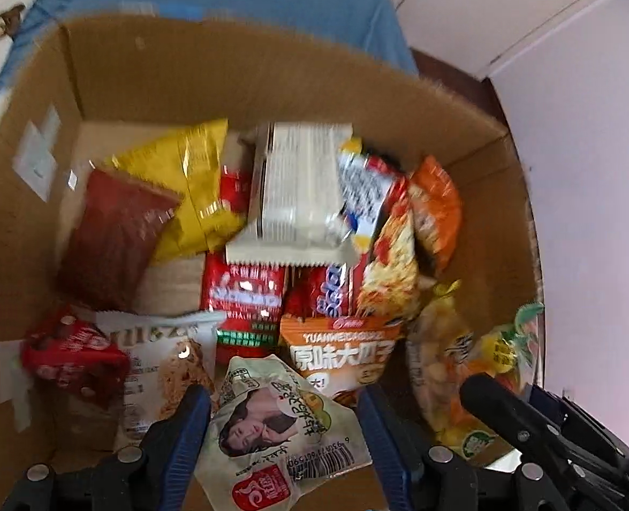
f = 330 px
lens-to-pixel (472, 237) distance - 264 millimeters
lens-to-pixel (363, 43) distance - 800 millimeters
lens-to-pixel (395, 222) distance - 238 millimeters
